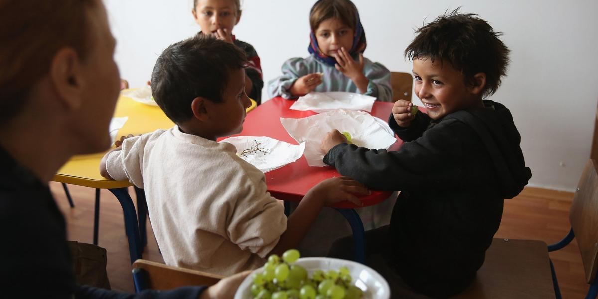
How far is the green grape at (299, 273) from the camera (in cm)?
62.7
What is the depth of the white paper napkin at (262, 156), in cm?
152.9
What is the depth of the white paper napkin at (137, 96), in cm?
219.9
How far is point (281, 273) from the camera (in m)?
0.609
